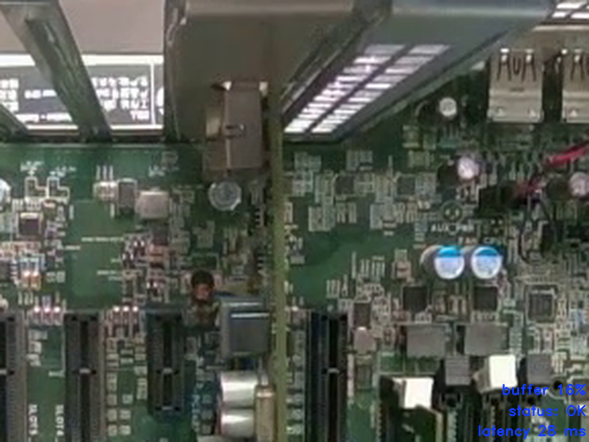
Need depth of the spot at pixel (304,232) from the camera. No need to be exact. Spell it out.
twenty-one centimetres

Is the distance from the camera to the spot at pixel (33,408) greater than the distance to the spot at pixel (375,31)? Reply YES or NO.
YES

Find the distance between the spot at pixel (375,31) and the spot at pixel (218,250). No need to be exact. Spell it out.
eleven centimetres

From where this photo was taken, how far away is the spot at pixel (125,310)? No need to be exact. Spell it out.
twenty centimetres

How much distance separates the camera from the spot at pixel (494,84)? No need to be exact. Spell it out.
twenty centimetres

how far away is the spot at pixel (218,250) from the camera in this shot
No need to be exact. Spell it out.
twenty-one centimetres

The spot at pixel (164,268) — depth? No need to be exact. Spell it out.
twenty centimetres

